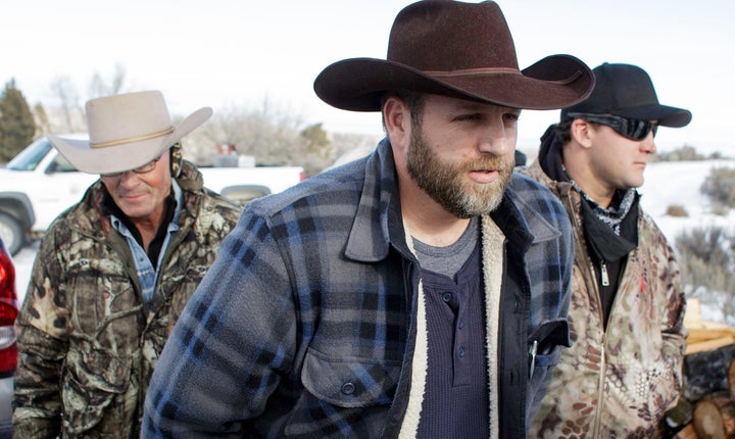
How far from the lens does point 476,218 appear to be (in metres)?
2.16

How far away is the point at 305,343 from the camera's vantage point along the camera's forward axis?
5.92ft

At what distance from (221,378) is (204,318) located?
173mm

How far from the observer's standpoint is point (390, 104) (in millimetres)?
2053

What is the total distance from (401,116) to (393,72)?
203 millimetres

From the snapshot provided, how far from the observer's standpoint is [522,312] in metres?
2.02

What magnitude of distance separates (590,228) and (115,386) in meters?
2.23

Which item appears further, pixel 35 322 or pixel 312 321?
pixel 35 322

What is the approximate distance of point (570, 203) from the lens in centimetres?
305

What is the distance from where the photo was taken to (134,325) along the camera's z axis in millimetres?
2877

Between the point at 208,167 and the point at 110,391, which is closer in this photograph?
the point at 110,391

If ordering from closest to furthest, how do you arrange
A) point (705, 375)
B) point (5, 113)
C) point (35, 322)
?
point (35, 322) < point (705, 375) < point (5, 113)

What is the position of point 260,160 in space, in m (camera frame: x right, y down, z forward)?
(-4.51, -2.48, 27.17)

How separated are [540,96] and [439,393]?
92cm

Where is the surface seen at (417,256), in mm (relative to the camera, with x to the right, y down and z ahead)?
(151, 114, 1965)

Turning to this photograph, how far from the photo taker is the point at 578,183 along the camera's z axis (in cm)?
332

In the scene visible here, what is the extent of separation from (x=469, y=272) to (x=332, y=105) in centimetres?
76

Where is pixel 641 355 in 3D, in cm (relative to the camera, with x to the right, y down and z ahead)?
(124, 62, 290)

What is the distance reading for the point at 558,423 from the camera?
9.09ft

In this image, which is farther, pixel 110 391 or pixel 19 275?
pixel 19 275

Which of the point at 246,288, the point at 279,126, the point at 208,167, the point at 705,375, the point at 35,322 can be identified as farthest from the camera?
the point at 279,126

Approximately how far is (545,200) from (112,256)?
1907 mm

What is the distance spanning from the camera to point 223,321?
177 centimetres
